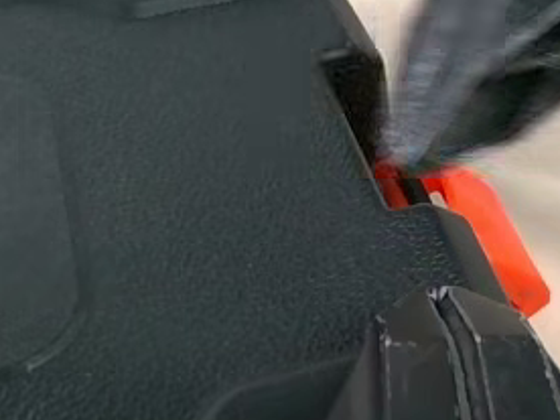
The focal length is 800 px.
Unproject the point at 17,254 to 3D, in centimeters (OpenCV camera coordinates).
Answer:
(-3.4, 0.6, 10.8)

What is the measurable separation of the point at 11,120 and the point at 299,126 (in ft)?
0.138

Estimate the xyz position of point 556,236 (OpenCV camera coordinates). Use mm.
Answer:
(58, 5, 164)

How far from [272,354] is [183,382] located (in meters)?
0.011

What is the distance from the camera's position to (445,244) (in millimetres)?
111

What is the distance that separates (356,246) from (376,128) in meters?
0.029

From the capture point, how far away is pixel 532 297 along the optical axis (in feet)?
0.415

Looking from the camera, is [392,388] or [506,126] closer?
[392,388]

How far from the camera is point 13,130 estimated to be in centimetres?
12.3

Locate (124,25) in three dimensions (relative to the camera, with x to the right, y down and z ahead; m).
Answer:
(-0.025, -0.030, 0.140)

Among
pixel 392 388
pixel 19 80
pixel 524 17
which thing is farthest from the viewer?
pixel 19 80

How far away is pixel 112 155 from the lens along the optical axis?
0.394ft

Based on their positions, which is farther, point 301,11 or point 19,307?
point 301,11

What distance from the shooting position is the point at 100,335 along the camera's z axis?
9.9cm

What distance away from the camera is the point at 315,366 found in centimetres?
9.5

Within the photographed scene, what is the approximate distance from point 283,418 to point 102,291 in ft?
0.100

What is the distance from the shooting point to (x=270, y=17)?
5.55 inches

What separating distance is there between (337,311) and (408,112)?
0.102 ft

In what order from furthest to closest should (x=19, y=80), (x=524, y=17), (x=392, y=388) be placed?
(x=19, y=80) → (x=524, y=17) → (x=392, y=388)

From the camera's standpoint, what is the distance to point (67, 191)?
11.5 centimetres

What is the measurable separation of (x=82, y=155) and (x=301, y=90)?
0.035m

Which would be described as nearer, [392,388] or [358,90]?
[392,388]

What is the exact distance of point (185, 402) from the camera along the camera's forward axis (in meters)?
0.092
